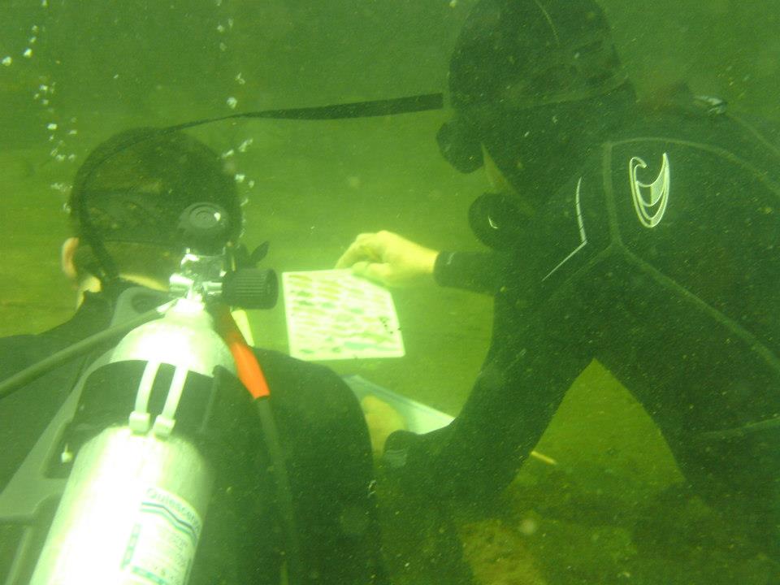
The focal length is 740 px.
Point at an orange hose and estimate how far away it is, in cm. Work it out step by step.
Position in the image: (242, 355)
Edge pixels: (218, 309), (263, 397)
Apparent size = sqrt((263 - 218)**2 + (397 - 309)**2) = 99 px
Physical size ~ 9.8 cm
Distance from the camera = focal length * physical size / apparent size = 740 * 9.8 / 99 = 73.3 cm
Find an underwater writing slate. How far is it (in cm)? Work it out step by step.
Position in the image: (339, 317)
Edge pixels: (285, 299), (402, 340)
Apparent size = sqrt((402 - 285)**2 + (340 - 299)**2) = 124 px
Physical size ~ 23.6 cm
Distance from the camera = focal length * physical size / apparent size = 740 * 23.6 / 124 = 140.8 cm
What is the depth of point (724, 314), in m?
0.848
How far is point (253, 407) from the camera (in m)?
0.725
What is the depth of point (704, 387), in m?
0.889
